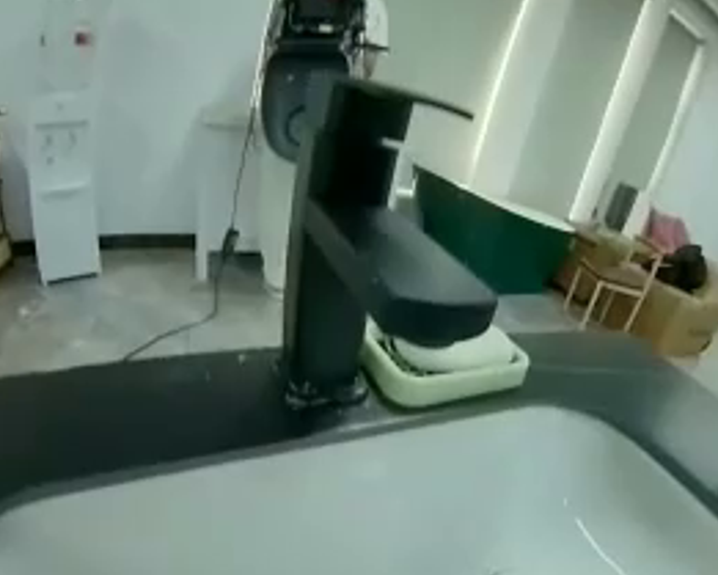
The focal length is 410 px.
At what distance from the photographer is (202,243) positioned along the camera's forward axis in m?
2.429

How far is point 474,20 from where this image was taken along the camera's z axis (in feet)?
9.631

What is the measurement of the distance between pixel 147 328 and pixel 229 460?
200.7 cm

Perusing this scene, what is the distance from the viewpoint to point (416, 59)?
295.8 cm

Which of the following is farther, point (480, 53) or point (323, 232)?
point (480, 53)

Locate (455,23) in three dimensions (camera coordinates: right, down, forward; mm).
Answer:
(553, -1929, 2914)

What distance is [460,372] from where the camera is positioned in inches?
11.87

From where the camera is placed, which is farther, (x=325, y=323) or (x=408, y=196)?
(x=408, y=196)

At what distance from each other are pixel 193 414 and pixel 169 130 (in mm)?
2807

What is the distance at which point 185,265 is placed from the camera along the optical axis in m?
2.683

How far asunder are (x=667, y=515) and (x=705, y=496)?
0.150 ft

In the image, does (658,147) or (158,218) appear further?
(658,147)

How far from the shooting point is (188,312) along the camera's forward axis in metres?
2.189

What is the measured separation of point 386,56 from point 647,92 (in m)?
2.608

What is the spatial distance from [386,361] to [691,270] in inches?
128.97

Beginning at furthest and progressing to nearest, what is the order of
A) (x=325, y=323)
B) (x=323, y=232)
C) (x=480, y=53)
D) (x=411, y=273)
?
(x=480, y=53)
(x=325, y=323)
(x=323, y=232)
(x=411, y=273)

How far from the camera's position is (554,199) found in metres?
3.685

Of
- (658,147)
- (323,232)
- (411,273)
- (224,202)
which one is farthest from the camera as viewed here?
(658,147)

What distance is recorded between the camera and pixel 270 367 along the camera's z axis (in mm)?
314

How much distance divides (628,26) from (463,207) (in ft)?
8.311

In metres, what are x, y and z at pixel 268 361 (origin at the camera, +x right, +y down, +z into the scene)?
(-0.068, 0.052, 0.320)

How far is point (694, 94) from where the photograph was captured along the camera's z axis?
3.476 meters

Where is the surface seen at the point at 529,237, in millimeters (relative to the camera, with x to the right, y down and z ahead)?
(1175, -395, 2867)
